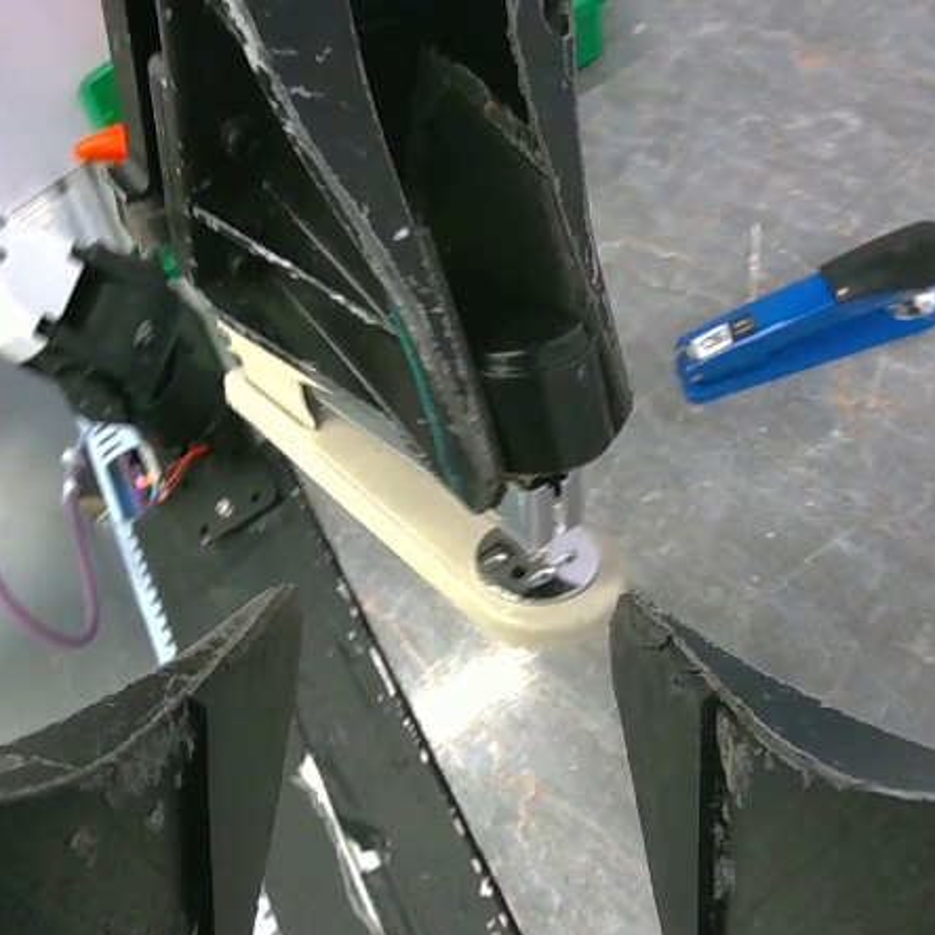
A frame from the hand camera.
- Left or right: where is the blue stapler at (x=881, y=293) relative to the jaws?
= right
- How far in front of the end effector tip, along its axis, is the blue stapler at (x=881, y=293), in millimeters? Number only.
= 274
